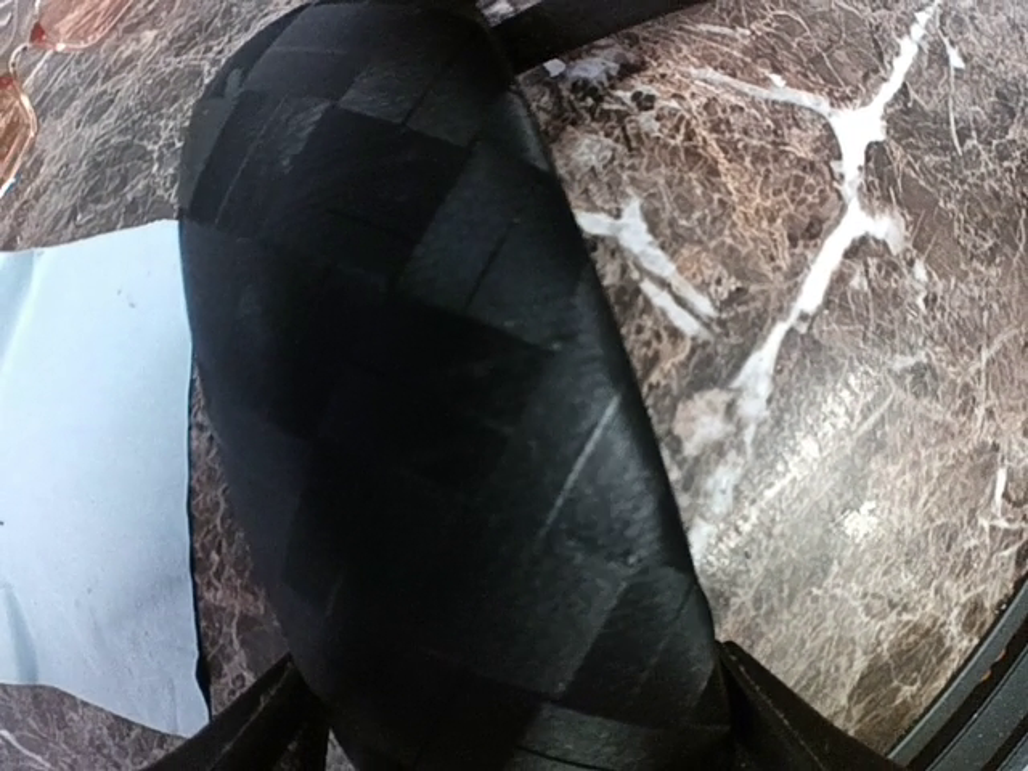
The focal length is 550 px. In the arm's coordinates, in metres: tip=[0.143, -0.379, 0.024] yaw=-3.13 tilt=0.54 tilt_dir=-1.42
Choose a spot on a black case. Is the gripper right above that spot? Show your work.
Black case: pixel (436, 403)
Going straight down, the gripper lands at: (513, 679)
Offset right in the image ~ -0.005 m
Offset up in the image ~ 0.048 m
Image right, in the arm's axes = (cos(yaw), sin(yaw)) = (cos(-3.13), sin(-3.13)) = (-1.000, -0.012)
Image up, in the arm's axes = (-sin(yaw), cos(yaw)) = (0.012, -1.000)
Move = offset right * image right + offset up * image up = -0.005 * (-1.000, -0.012) + 0.048 * (0.012, -1.000) = (0.006, -0.048) m
Goal = tip + move = (0.143, -0.379) + (0.006, -0.048) = (0.149, -0.427) m
Length of the move = sqrt(0.006**2 + (-0.048)**2) = 0.048 m
Lined up (within 0.02 m)? 0.048 >= 0.02, so no
